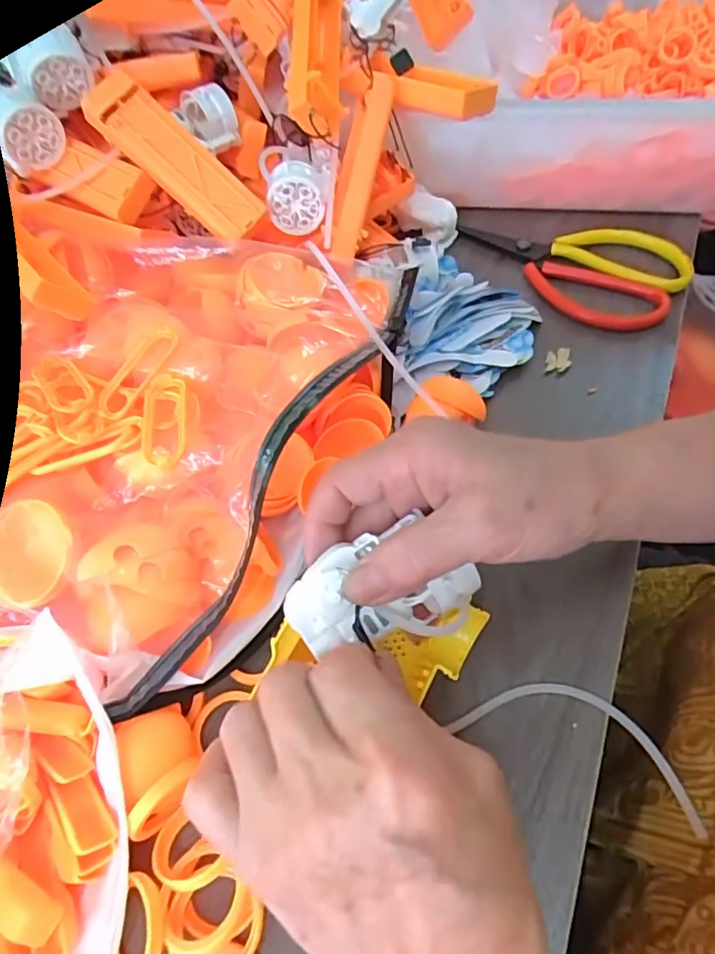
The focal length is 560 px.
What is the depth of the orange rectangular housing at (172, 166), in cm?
31.5
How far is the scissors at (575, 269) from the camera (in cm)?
37.7
